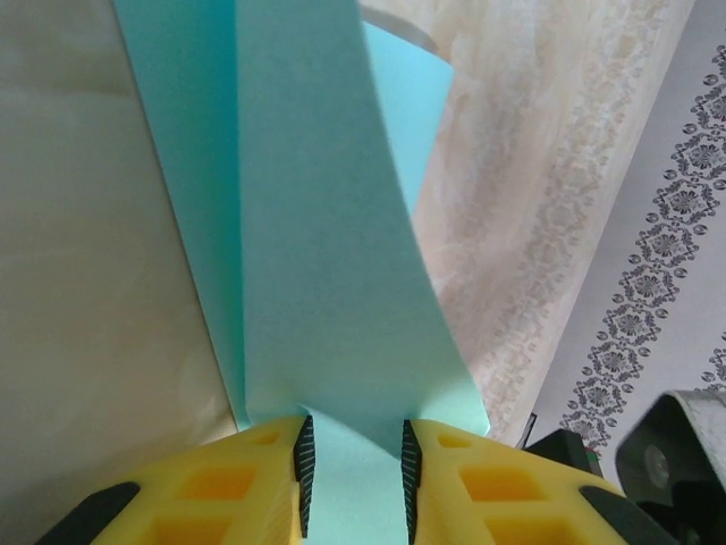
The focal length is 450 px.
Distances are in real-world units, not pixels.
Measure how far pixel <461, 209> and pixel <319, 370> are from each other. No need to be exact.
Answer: 0.09 metres
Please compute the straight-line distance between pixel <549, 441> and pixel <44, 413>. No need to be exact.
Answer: 0.16 metres
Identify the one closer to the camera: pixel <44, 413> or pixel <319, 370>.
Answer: pixel <44, 413>
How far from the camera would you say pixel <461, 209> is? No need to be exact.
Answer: 0.16 metres
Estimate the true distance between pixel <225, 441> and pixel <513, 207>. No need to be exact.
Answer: 0.17 metres
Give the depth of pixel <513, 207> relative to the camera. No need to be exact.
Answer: 0.21 metres
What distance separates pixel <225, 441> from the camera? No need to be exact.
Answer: 0.08 metres
